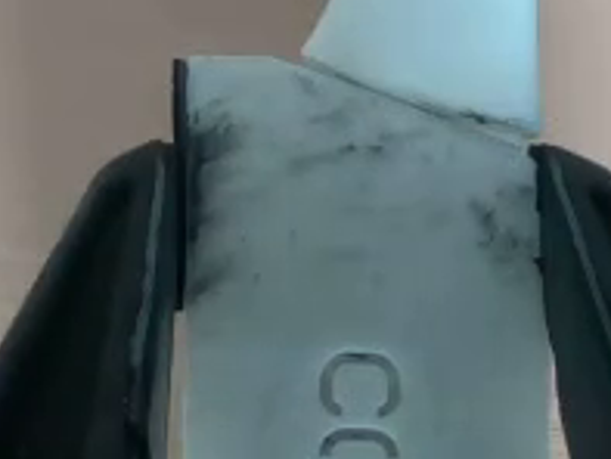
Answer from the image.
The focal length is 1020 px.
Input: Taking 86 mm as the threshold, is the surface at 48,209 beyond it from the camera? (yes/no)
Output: Yes.
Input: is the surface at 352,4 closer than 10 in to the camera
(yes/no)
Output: Yes.
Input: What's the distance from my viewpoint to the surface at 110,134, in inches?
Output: 7.3 in.
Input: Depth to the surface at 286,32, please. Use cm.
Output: 19.0 cm.
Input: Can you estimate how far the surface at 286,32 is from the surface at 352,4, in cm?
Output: 5.7 cm.
